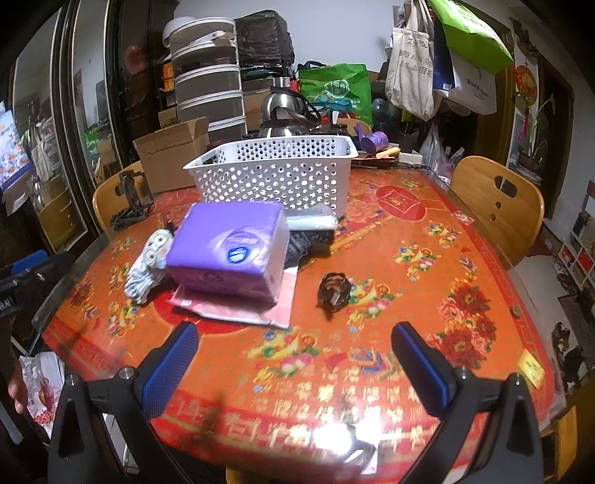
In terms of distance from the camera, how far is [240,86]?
2.054ft

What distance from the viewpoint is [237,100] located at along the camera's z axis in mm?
636

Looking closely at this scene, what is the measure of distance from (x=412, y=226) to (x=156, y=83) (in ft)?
4.932

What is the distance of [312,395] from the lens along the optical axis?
0.595 feet

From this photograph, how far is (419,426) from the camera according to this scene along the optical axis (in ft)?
0.455

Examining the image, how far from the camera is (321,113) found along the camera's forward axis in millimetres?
638

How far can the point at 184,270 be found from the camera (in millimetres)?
221

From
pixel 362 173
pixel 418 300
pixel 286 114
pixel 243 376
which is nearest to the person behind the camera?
pixel 243 376

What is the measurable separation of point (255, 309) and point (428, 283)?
0.229 m

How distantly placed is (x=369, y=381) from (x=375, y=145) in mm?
675

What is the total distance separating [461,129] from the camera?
0.689 m

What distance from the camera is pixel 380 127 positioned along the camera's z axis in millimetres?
1050

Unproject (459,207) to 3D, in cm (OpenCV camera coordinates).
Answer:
(39.6, -11.6, 43.6)

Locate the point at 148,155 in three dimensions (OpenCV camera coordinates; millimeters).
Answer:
(-443, -304, 542)

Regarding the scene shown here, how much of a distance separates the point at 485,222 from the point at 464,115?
1.697 ft

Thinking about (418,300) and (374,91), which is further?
(374,91)

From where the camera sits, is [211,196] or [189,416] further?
[211,196]

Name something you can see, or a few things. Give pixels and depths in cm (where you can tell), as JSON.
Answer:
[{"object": "dark coiled band", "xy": [333, 290]}, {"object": "plush toy", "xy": [149, 261], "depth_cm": 25.2}, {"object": "basket", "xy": [275, 173], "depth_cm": 34.4}, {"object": "tissue pack", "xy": [232, 253], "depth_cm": 21.0}]
